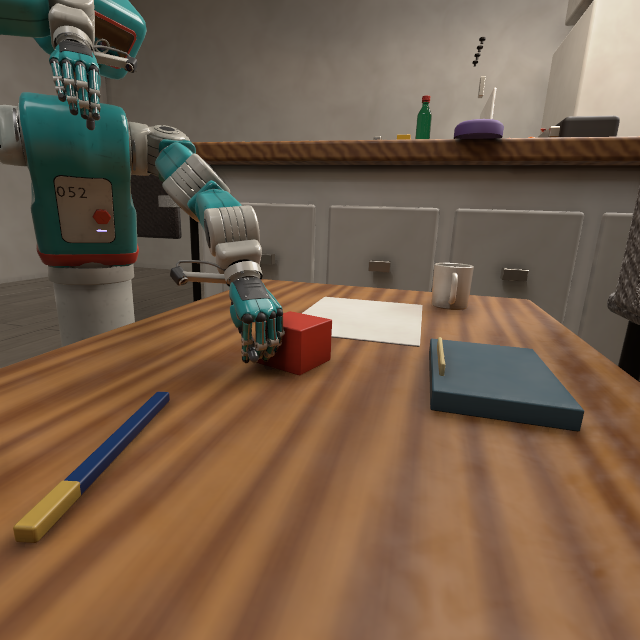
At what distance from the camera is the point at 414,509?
25.0 cm

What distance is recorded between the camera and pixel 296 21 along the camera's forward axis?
3.682 metres

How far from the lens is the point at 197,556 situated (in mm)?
210

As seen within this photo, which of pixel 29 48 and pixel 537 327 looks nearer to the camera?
pixel 537 327

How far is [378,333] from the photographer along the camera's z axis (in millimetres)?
625

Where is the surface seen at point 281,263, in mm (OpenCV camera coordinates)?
(-160, -234, 1630)

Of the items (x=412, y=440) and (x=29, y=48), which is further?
(x=29, y=48)

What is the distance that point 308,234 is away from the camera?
1572mm

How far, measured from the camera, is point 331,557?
0.696 feet

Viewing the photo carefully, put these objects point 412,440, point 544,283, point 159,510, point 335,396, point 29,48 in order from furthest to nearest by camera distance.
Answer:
point 29,48 → point 544,283 → point 335,396 → point 412,440 → point 159,510

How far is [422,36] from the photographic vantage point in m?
3.455

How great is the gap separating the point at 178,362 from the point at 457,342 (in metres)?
0.362

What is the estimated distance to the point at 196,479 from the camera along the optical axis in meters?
0.271

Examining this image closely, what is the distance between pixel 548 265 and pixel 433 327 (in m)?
0.945

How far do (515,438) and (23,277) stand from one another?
14.488 feet

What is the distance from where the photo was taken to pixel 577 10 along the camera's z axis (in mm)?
2869

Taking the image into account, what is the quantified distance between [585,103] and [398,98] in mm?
1615

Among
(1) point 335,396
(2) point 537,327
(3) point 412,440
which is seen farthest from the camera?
(2) point 537,327

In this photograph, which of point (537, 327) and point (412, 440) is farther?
point (537, 327)

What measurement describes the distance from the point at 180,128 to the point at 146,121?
0.423 meters

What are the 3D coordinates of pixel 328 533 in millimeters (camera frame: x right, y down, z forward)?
(5, 124, 228)

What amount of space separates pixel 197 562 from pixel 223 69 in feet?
15.346

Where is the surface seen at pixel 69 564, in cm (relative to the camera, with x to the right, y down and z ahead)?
(-12.9, 12.6, 20.3)
